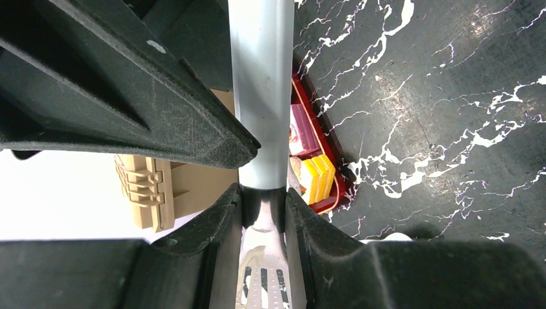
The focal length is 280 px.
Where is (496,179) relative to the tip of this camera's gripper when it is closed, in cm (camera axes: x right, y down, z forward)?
(18.8, 0.0, 7.4)

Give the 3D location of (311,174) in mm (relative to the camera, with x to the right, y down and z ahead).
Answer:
(52, 20, 329)

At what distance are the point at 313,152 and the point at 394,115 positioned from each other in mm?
115

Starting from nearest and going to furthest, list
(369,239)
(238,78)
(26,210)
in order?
1. (238,78)
2. (369,239)
3. (26,210)

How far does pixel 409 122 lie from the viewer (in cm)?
27.7

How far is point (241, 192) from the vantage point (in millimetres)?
129

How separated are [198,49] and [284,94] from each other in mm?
78

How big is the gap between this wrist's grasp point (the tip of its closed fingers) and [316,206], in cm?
25.6

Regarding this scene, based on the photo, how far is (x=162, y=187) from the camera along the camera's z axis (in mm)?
471

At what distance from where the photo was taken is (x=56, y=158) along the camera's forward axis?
24.51 inches

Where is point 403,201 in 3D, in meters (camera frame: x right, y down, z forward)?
(0.144, 0.047, 0.295)

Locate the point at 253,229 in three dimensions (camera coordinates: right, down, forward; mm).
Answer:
(-7, 34, 132)

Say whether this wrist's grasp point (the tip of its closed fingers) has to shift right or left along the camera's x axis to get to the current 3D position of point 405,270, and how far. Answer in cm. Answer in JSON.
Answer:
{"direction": "right", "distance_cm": 1.8}

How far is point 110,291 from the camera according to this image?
1.21 inches

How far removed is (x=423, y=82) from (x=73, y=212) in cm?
69.7

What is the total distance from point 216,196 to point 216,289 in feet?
1.653

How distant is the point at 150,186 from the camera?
46.9cm

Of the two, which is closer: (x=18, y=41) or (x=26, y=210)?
(x=18, y=41)

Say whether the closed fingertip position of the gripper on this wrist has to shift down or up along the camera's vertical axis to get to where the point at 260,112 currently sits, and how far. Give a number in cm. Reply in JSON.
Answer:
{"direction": "up", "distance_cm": 3.5}

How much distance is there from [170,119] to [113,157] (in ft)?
2.224

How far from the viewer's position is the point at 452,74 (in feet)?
0.785

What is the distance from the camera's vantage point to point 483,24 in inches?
8.51

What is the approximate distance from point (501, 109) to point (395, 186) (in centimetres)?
11.8

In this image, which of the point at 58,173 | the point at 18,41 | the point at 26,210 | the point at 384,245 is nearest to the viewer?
the point at 384,245

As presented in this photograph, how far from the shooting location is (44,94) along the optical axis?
0.088m

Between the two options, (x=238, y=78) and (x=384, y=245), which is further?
(x=238, y=78)

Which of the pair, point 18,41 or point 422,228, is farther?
point 422,228
